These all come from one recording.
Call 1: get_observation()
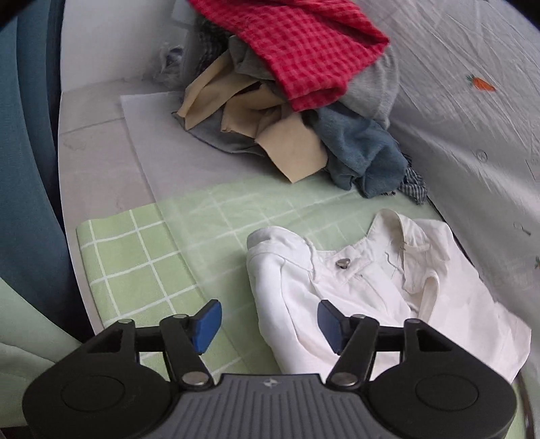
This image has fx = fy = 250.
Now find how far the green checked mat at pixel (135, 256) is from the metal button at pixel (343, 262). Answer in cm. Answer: They're about 22.9 cm apart.
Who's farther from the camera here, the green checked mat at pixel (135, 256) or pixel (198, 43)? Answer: pixel (198, 43)
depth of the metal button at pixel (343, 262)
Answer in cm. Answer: Maybe 28.9 cm.
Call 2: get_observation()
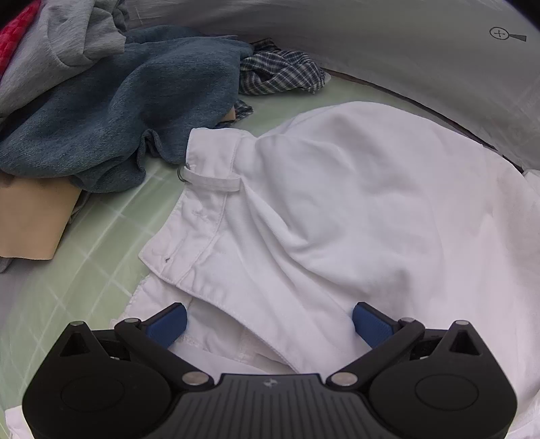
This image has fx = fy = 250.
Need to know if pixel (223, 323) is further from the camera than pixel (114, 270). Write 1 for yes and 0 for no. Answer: 0
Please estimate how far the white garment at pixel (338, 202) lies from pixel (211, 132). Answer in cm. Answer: Roughly 11.4 cm in a straight line.
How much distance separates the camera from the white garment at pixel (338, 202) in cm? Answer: Close to 15.1 cm.
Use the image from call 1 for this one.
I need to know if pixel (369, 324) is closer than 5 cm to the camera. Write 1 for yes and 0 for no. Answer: 0
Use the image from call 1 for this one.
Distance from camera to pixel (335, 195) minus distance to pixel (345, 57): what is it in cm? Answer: The gap is 12.0 cm.
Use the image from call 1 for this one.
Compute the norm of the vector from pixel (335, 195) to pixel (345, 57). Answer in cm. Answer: The distance is about 21.4 cm.
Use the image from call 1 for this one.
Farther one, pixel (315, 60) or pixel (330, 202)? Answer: Pixel (330, 202) is deeper.
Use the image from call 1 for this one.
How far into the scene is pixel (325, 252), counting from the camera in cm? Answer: Approximately 30.5 cm.
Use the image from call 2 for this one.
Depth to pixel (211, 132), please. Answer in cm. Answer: I'd estimate 18.2 cm.
